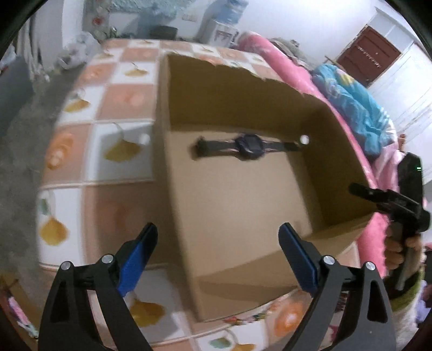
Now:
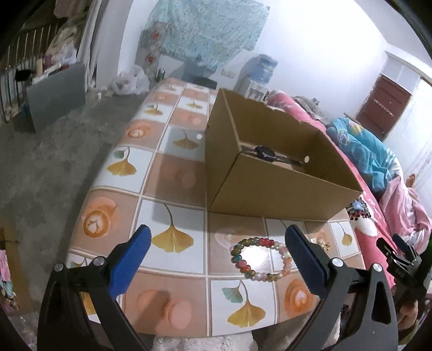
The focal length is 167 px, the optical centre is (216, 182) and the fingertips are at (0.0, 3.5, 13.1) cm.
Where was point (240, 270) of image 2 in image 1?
[224, 322]
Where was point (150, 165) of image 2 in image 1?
[81, 215]
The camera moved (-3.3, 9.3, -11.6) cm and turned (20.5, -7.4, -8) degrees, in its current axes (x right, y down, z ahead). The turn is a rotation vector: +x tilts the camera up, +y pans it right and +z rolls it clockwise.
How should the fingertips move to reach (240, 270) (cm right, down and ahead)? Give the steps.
Same point in image 1: (224, 322)
Lens distortion: too large to triangulate
Estimated depth ≈ 19.4 cm
Right of the camera ≈ 3.1 cm
Down from the camera ≈ 11.6 cm
From the fingertips = (right, down, depth) - fingertips = (3.1, 11.6, 19.4) - (0.0, 3.5, 13.1) = (3.1, 8.1, 6.3) cm
Between the fingers? no
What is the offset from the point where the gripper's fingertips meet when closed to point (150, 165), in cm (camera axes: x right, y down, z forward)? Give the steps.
Same point in image 1: (81, 215)
Lens distortion: large, but it mostly cancels out here
Without the rotation = (81, 215) rotated by (-20.5, 7.4, 8) degrees = (93, 258)
Disparity in y = 258 - 165 = 93 px
Pixels from centre = 258 - 182 = 76 px
Depth = (focal length * move down - pixels from centre * move ahead) / disparity = (167 * 9.3 - 76 * (-11.6)) / 93 = (1553.1 - (-881.6)) / 93 = 2434.7 / 93 = 26.2 cm
Right of the camera ≈ -11.1 cm
Down from the camera ≈ -2.7 cm
From the fingertips = (right, down, depth) - fingertips = (-11.1, -2.7, 26.2) - (0.0, 3.5, 13.1) = (-11.1, -6.2, 13.1) cm
Between the fingers? no
